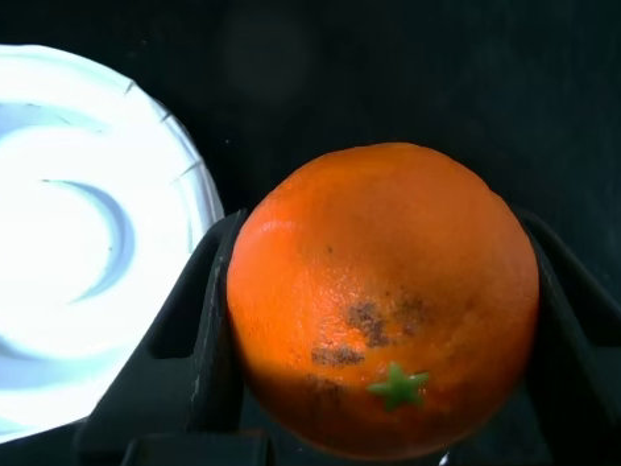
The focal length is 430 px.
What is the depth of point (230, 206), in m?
0.149
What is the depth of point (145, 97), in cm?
11.1
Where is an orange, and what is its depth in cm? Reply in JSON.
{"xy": [384, 271], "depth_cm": 7.1}
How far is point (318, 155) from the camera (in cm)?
16.0
